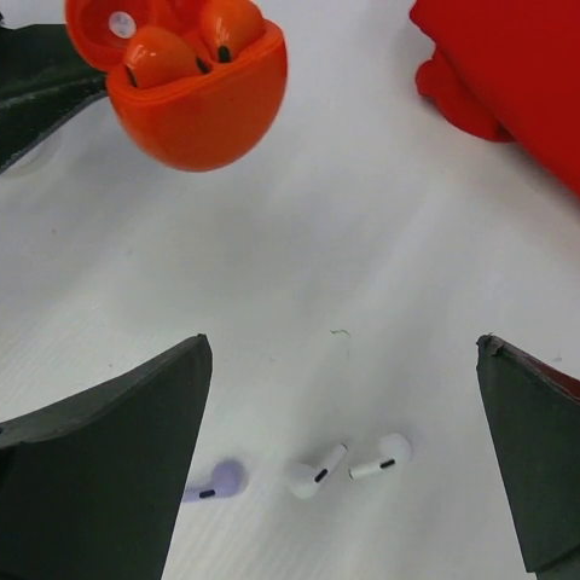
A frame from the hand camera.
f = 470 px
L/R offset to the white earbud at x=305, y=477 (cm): left: 1.9
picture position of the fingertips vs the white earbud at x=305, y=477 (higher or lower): higher
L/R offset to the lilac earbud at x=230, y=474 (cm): left: 5.5
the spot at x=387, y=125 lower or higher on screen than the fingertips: higher
